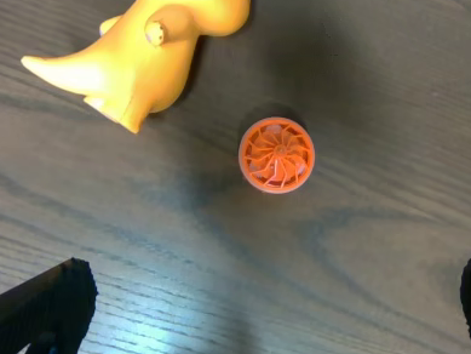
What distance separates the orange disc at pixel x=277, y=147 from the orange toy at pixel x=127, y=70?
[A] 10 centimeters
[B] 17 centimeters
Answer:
A
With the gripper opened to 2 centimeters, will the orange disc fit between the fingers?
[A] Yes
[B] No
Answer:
B
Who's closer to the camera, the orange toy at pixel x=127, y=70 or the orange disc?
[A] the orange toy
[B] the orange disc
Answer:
A
